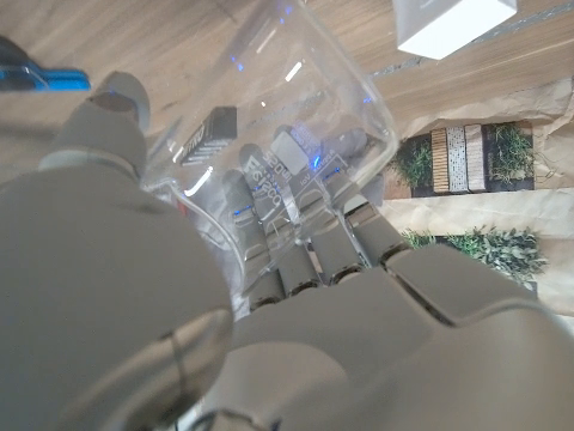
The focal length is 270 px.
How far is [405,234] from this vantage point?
55.6 centimetres

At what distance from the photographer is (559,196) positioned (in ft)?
1.454

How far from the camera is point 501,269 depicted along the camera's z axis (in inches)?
19.32

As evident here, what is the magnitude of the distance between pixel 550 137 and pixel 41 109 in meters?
0.754

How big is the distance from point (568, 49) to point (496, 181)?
20.3cm

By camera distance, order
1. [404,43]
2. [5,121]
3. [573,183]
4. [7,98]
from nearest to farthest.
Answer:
[404,43]
[7,98]
[5,121]
[573,183]

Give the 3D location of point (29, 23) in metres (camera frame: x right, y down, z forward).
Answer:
(-0.178, -0.122, 0.199)

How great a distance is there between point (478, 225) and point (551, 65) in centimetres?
25.4

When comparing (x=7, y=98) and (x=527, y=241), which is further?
(x=527, y=241)

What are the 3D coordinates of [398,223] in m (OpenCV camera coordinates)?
(0.240, 0.016, 0.560)

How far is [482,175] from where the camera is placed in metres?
0.495

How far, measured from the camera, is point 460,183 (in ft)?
1.671

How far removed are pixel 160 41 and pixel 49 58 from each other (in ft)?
0.303

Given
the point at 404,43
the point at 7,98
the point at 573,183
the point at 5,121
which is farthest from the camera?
the point at 573,183

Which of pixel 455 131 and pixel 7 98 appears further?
pixel 455 131

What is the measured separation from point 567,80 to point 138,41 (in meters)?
0.660

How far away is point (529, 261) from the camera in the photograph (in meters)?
0.463

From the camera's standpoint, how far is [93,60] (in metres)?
0.245

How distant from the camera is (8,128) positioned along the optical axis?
35.0 cm

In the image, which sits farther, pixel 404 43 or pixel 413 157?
pixel 413 157

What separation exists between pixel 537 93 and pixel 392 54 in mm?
379

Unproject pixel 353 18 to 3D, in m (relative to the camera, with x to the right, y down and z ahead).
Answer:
(0.059, -0.158, 0.235)

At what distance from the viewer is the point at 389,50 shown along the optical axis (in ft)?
0.957
